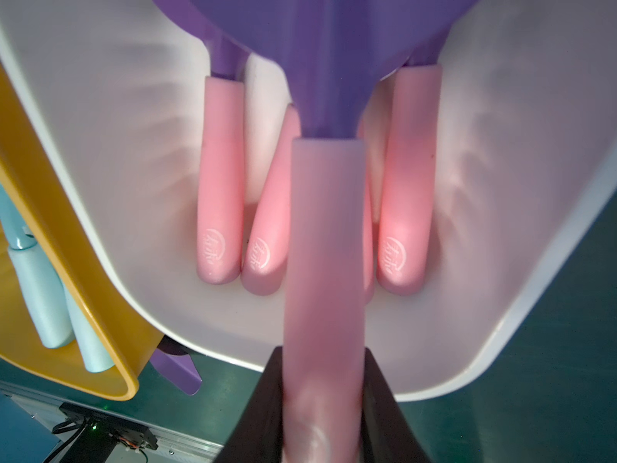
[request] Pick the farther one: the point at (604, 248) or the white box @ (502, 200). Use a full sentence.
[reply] Between the point at (604, 248) and the white box @ (502, 200), the object deeper in the scene is the point at (604, 248).
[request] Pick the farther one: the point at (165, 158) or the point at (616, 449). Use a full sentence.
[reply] Between the point at (165, 158) and the point at (616, 449), the object deeper in the scene is the point at (616, 449).
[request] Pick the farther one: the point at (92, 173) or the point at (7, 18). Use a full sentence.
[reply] Between the point at (92, 173) and the point at (7, 18), the object deeper in the scene is the point at (92, 173).
